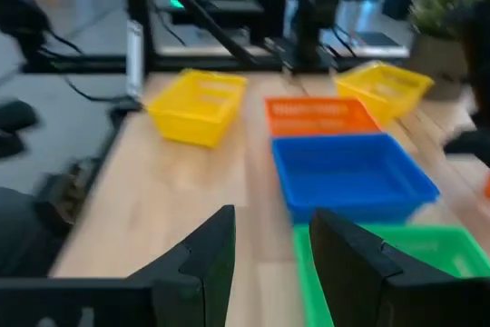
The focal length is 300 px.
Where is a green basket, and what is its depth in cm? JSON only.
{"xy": [443, 245], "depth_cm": 26.5}
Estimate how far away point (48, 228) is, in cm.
31.1
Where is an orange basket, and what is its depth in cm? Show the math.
Location: (301, 116)
Edge pixels: (268, 117), (368, 113)
Size in the image = √((368 − 268)² + (117 − 113)²) = 100 px
Physical size ≈ 14.9 cm
Depth = focal length × physical size ÷ size in the image = 300 × 14.9 ÷ 100 = 44.7 cm
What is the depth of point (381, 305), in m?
0.061
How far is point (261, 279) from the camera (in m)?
0.284
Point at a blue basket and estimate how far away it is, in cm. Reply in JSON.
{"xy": [350, 173], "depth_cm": 39.9}
